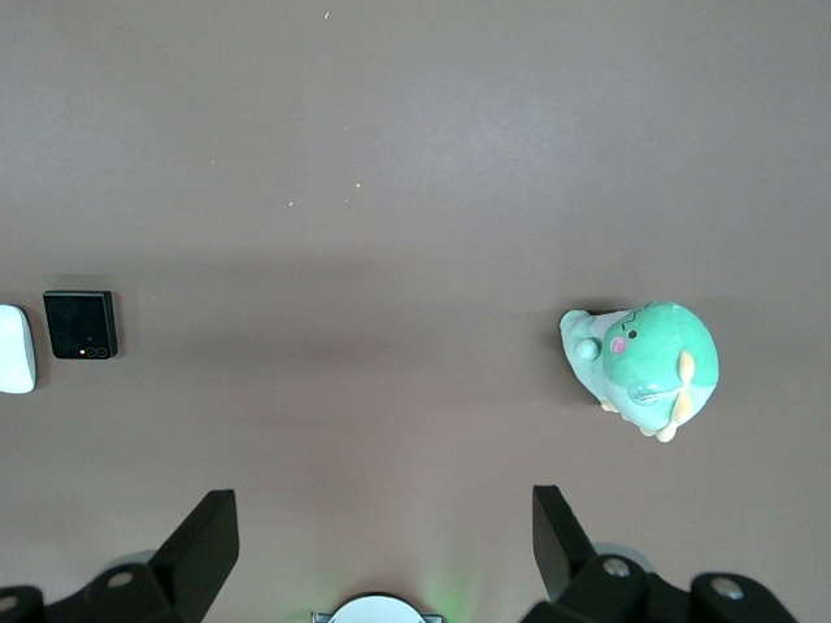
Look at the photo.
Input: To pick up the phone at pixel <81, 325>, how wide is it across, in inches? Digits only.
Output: 3.0
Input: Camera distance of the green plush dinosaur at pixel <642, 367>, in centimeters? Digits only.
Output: 45.8
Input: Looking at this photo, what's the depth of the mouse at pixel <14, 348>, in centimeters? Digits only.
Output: 59.5
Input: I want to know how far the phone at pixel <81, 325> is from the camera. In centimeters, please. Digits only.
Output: 59.2
